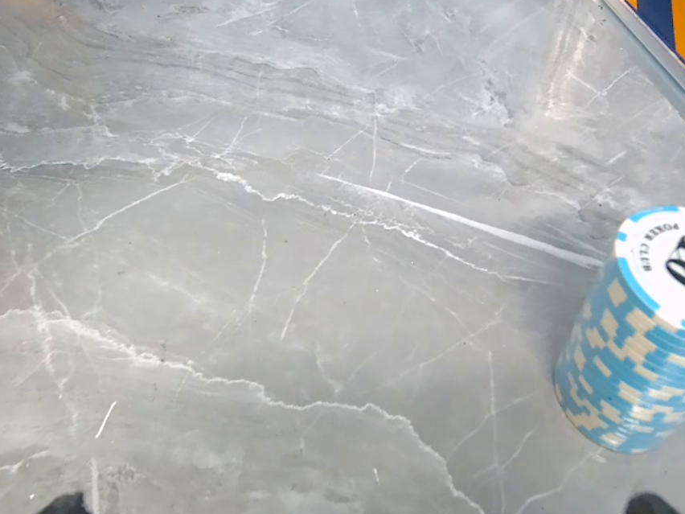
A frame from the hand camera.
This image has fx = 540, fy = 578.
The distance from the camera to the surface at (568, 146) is 264 millimetres.
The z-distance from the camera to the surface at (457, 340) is 202 millimetres.
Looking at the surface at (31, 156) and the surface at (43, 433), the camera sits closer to the surface at (43, 433).
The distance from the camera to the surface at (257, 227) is 235 millimetres.
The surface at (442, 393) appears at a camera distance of 191 millimetres.
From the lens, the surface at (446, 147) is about 263 millimetres away.
